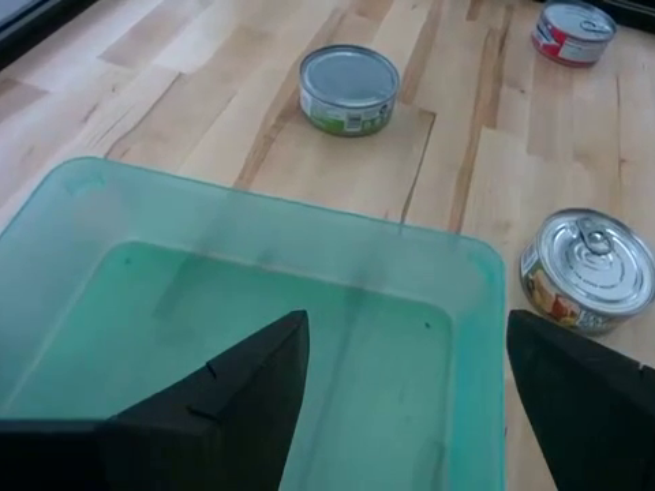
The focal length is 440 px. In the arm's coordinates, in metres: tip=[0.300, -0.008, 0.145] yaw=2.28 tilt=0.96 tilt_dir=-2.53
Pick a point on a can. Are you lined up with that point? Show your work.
Can: pixel (348, 74)
Going straight down, the gripper lands at: (351, 449)
Error right in the picture ≈ -0.014 m
Error up in the picture ≈ 0.289 m
Picture right, in the arm's axes = (cos(yaw), sin(yaw)) = (cos(2.28), sin(2.28)) = (-0.651, 0.759)
Picture up, in the arm's axes = (-sin(yaw), cos(yaw)) = (-0.759, -0.651)
Move = error right × picture right + error up × picture up = -0.014 × (-0.651, 0.759) + 0.289 × (-0.759, -0.651) = (-0.210, -0.199) m
Goal = tip + move = (0.300, -0.008) + (-0.210, -0.199) = (0.090, -0.207) m
Distance to move = √((-0.210)² + (-0.199)²) = 0.289 m
Lined up (within 0.02 m)? 0.289 ≥ 0.02, so no
